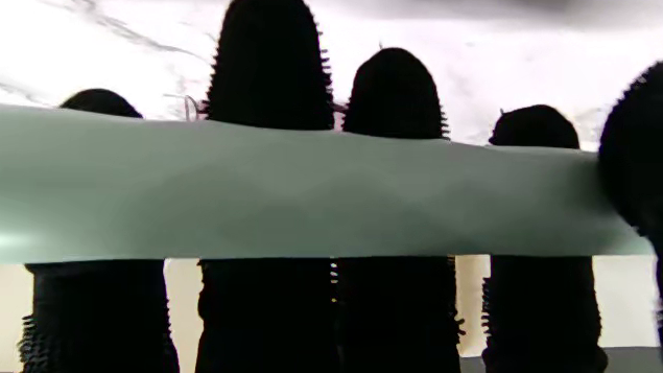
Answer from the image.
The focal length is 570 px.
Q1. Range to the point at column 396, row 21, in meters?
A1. 0.135 meters

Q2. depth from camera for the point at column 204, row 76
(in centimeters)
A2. 17.5 centimeters

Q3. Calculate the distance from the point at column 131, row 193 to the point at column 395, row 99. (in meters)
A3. 0.042 meters

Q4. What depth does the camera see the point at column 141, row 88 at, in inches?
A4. 7.2 inches

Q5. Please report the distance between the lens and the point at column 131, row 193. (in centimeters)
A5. 7.6 centimeters

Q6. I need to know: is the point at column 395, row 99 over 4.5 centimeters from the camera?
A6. yes

